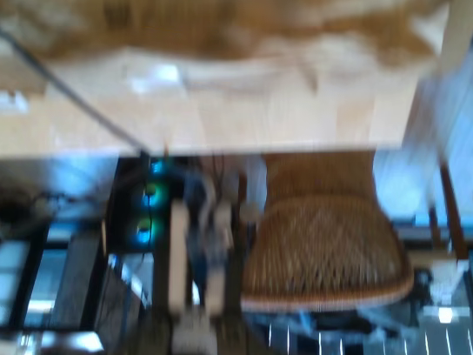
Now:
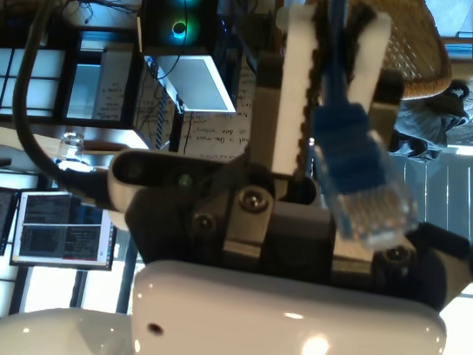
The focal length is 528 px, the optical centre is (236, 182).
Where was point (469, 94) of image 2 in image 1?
[433, 279]
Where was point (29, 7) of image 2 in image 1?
out of view
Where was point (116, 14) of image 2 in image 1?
[84, 205]
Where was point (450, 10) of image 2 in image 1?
[404, 198]
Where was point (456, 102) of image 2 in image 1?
[422, 286]
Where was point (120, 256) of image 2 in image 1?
out of view
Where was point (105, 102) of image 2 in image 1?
[69, 292]
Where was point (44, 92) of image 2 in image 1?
[6, 285]
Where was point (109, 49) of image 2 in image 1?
[75, 237]
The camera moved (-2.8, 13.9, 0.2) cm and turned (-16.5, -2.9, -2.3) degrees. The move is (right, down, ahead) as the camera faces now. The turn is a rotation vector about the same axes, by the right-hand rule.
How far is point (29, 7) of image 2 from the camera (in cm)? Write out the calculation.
Match in image 1: out of view, so can't triangulate
Depth ≈ 245.9 cm
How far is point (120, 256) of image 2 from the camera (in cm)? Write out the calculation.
Match in image 1: out of view, so can't triangulate
Depth ≈ 262.4 cm
